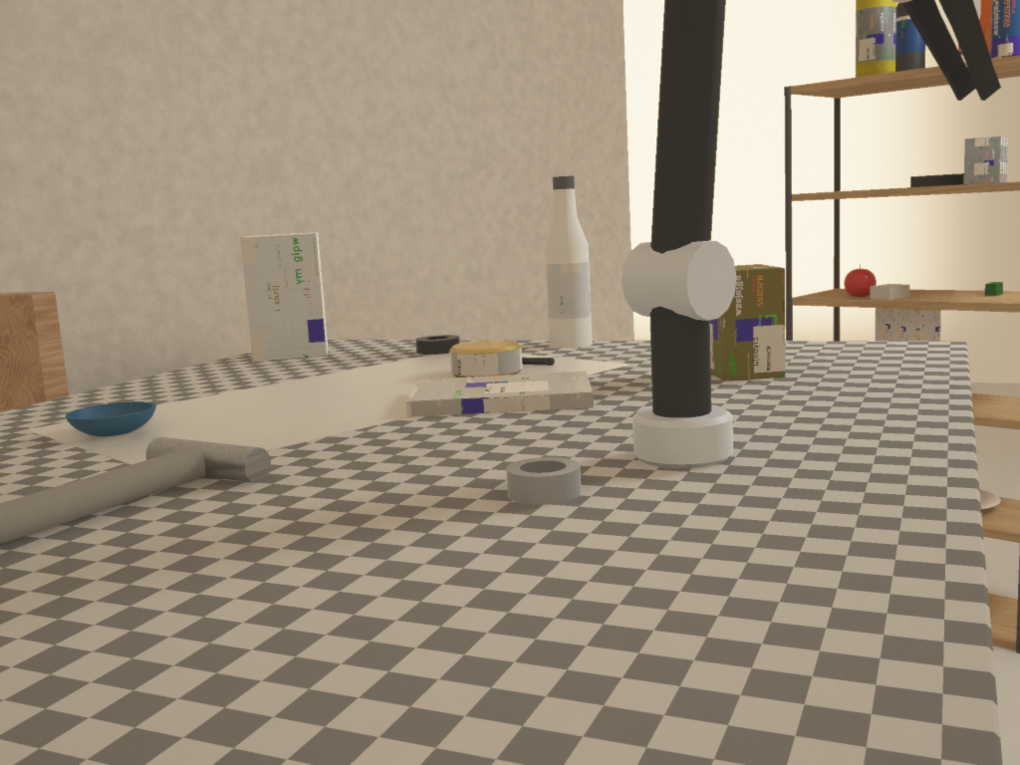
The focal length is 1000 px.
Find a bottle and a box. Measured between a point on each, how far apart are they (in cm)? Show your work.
Bottle: pixel (567, 272), depth ~ 134.7 cm
Box: pixel (284, 296), depth ~ 139.3 cm
Offset in the image plane ~ 39.4 cm
Depth offset = 139.3 - 134.7 = 4.6 cm
Total distance = sqrt(offset in the image plane**2 + depth offset**2) = sqrt(39.4**2 + 4.6**2) = 39.7 cm
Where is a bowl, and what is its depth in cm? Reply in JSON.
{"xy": [114, 422], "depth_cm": 92.8}
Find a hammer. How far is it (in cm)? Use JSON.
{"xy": [132, 483], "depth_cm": 70.6}
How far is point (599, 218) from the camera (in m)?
6.13
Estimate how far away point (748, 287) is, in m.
1.04
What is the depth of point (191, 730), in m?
0.39
